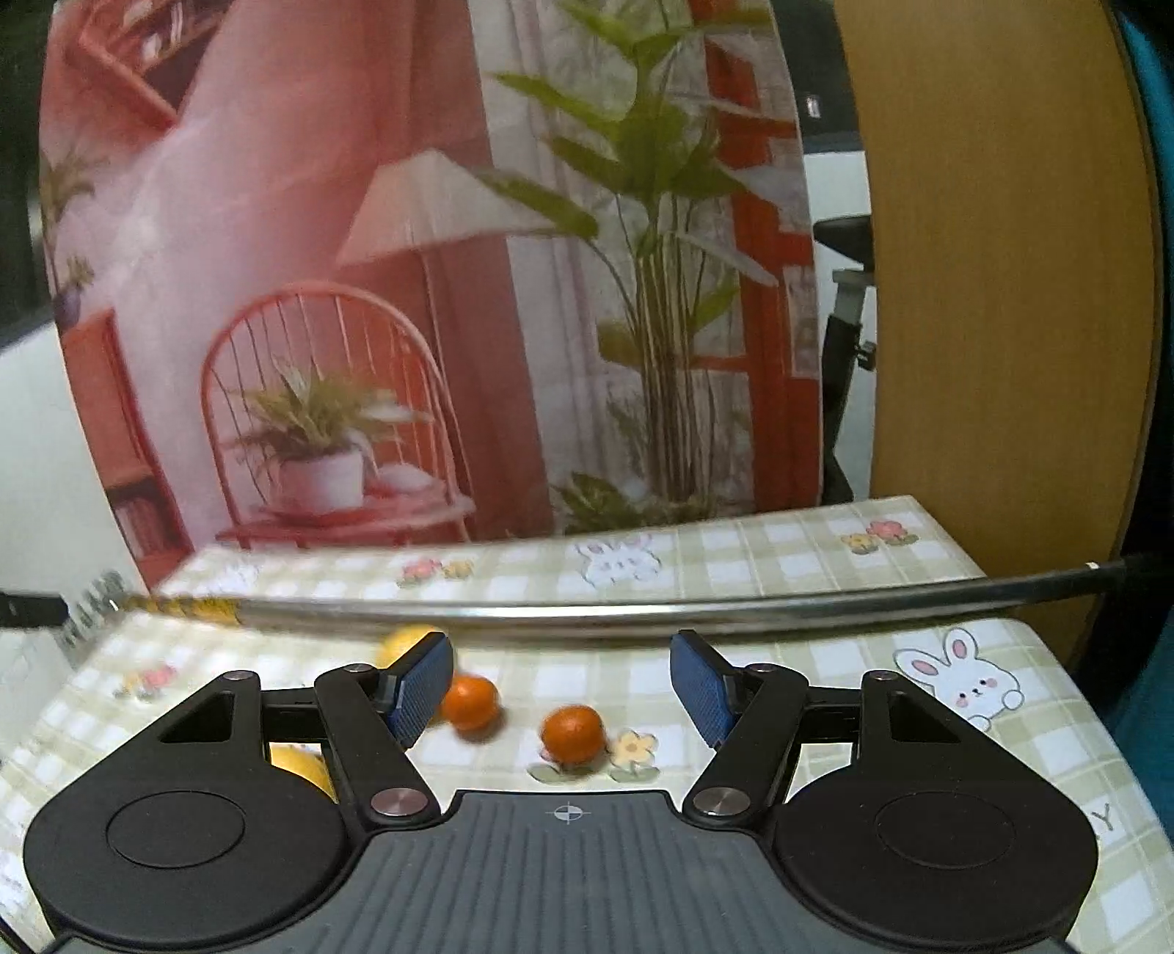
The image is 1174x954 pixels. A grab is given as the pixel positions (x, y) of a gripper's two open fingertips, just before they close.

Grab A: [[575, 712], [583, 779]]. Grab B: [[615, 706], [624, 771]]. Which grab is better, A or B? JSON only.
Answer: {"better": "A", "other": "slips"}

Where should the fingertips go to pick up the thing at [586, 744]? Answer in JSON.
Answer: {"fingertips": [[514, 754], [634, 732]]}

